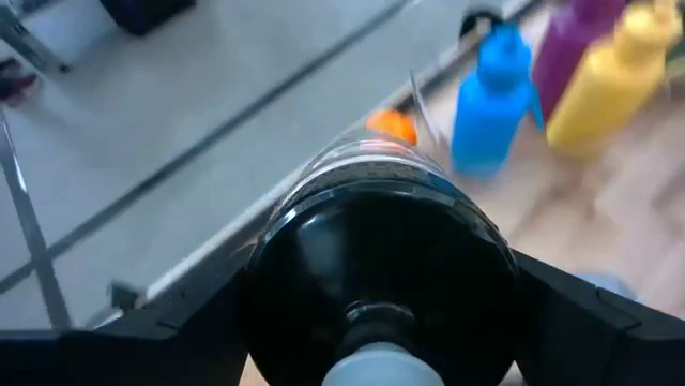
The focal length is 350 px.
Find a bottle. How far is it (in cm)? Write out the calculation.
Position in the image: (619, 73)
Edge pixels: (586, 53), (646, 100)
Size in pixels = sqrt((646 - 586)**2 + (100 - 53)**2) = 76 px
True size ~ 7.6 cm
Distance from the camera = focal length * true size / size in pixels = 350 * 7.6 / 76 = 35.0 cm
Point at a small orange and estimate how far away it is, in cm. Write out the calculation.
Position in the image: (389, 121)
Edge pixels: (371, 116), (416, 132)
Size in pixels = sqrt((416 - 371)**2 + (132 - 116)**2) = 48 px
True size ~ 6.5 cm
Distance from the camera = focal length * true size / size in pixels = 350 * 6.5 / 48 = 47.4 cm
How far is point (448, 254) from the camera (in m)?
0.076
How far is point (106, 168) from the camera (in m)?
1.841
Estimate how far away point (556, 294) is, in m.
0.074
